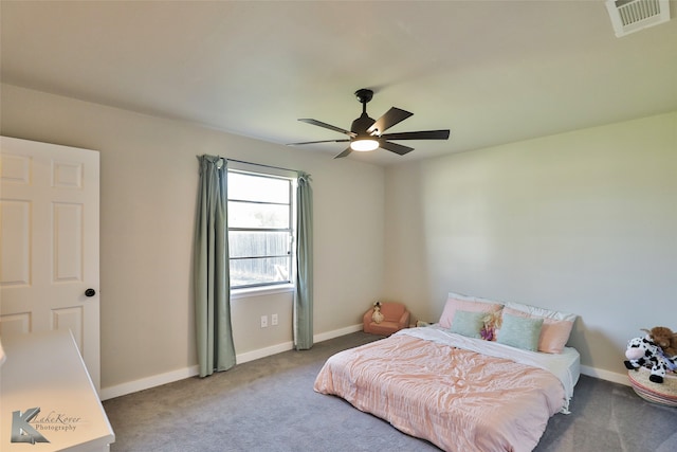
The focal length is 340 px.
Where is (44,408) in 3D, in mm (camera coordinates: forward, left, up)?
(1079, 938, -582)

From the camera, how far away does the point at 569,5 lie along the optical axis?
1632 mm

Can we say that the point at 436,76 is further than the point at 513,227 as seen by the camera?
No

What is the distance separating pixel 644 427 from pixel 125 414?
12.9ft

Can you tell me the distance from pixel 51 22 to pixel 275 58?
45.9 inches

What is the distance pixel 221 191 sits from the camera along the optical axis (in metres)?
3.53

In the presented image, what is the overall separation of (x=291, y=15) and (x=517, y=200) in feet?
11.1

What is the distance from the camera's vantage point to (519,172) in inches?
156

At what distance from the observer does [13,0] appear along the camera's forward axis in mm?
1603

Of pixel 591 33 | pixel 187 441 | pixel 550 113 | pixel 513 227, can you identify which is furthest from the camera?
pixel 513 227

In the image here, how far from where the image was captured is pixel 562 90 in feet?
8.46

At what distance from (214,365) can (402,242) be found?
9.99 feet

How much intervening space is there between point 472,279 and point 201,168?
138 inches

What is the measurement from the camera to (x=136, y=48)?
78.7 inches

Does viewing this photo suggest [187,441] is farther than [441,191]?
No

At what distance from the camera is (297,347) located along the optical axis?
4137 millimetres

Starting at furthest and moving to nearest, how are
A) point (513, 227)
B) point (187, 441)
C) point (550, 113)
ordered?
point (513, 227) → point (550, 113) → point (187, 441)

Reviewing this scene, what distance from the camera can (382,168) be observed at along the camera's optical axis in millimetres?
5340

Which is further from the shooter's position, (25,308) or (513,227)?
(513,227)

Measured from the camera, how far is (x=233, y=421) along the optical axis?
2566mm

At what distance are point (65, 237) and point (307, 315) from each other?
8.38 feet

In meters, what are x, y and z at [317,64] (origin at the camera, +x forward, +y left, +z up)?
(2.18, 0.13, 1.04)

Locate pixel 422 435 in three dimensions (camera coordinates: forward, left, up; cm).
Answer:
(232, -58, -144)
